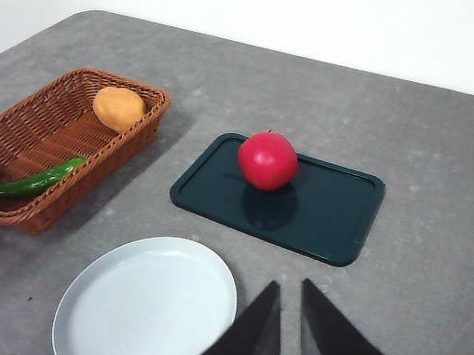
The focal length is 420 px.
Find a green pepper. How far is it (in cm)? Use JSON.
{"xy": [32, 185], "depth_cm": 52.9}
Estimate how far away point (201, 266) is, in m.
0.486
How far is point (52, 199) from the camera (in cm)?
48.5
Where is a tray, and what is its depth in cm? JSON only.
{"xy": [319, 217], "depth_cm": 54.4}
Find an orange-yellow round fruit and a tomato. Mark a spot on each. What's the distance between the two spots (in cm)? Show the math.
Orange-yellow round fruit: at (118, 106), depth ≈ 60.3 cm
Tomato: at (267, 159), depth ≈ 52.8 cm
Gap across the image ≈ 23.1 cm
Depth gap = 60.3 - 52.8 = 7.5 cm
Total distance = √(gap across the image² + depth gap²) = √(23.1² + 7.5²) = 24.3 cm
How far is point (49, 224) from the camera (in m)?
0.525
